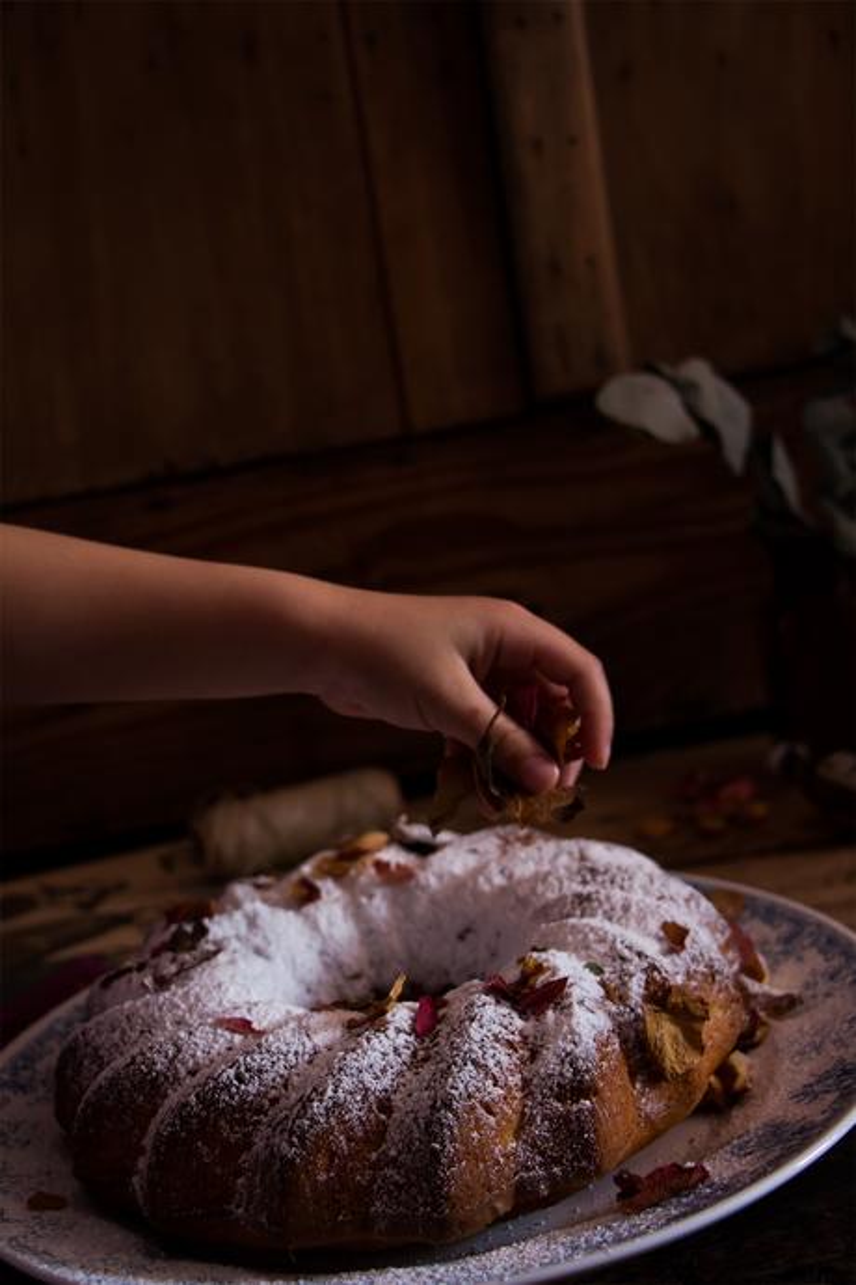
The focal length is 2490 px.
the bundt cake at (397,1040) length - 0.245 m.
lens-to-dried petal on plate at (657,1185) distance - 0.841 m.
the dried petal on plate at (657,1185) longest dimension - 0.032 m.
